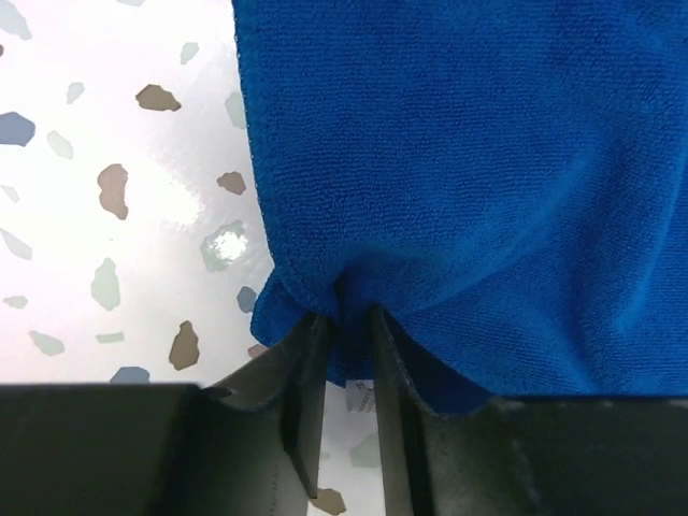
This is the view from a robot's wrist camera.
In the actual world, the surface at (63, 240) is how far from the blue towel @ (452, 162)?
140 mm

More than 240 mm between the camera and the surface at (63, 240)? (Y/N)
N

Is the surface at (313, 433) nearer than 300 mm to the camera or not? (Y/N)
Y

distance from camera to the blue towel @ (452, 162)?
114 mm

